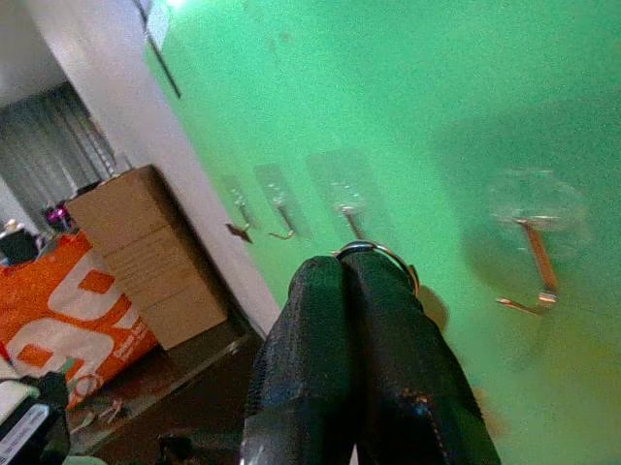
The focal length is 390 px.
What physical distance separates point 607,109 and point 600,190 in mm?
17

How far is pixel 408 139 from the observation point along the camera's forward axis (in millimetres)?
123

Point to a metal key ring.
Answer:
(386, 251)

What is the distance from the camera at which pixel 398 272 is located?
91mm

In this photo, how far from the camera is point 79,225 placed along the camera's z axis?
823 millimetres

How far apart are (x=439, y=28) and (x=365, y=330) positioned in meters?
0.074

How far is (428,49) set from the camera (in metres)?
0.100

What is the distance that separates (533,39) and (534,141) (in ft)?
0.072

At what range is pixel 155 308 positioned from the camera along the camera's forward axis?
2.839ft

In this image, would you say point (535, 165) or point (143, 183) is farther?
point (143, 183)

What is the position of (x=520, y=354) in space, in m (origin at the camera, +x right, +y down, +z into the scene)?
(0.070, 0.042, 0.129)

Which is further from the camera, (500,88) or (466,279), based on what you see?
(466,279)

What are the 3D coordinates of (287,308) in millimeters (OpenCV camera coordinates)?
(-4, 15, 73)

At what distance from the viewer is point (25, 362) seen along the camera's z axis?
2.698 ft

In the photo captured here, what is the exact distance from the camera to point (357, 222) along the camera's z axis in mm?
183

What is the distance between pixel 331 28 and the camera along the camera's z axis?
128 mm

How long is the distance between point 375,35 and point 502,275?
8.0 cm

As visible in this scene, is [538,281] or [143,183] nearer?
[538,281]
